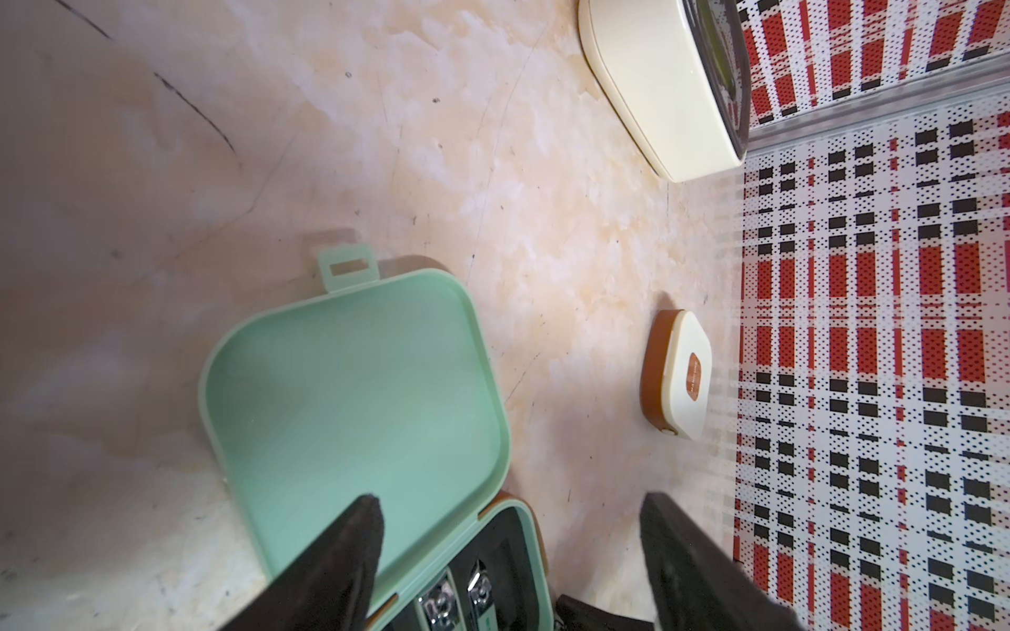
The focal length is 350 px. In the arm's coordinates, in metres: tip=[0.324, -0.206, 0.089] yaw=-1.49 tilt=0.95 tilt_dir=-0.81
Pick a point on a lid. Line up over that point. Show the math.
Lid: pixel (352, 399)
Where the gripper would land: (381, 455)
Gap right in the image: about -0.012 m
Gap up in the image: about 0.022 m
Image right, in the arm's axes = (cos(yaw), sin(yaw)) = (cos(-1.49), sin(-1.49)) = (0.081, -0.997)
Image up, in the arm's axes = (-sin(yaw), cos(yaw)) = (0.997, 0.081)
Move = gap right * image right + gap up * image up = -0.012 * (0.081, -0.997) + 0.022 * (0.997, 0.081) = (0.021, 0.014) m
Target = tip + move = (0.324, -0.206) + (0.021, 0.014) = (0.345, -0.192) m
Distance to move = sqrt(0.021^2 + 0.014^2) = 0.025 m
Lined up to begin with (within 0.02 m)? 0.025 >= 0.02, so no
